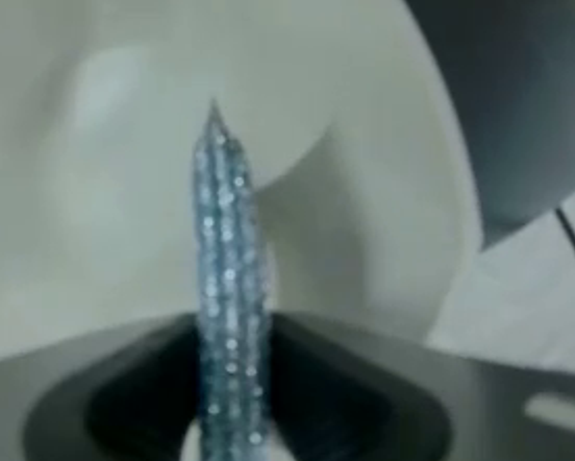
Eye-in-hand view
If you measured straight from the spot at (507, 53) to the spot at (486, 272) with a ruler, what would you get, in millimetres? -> approx. 588 millimetres
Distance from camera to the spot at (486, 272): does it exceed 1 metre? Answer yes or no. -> no
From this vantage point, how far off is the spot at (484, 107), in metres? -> approx. 0.154 metres
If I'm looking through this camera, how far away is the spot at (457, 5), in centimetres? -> approx. 13.7 centimetres
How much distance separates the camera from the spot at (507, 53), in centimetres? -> approx. 14.4 centimetres
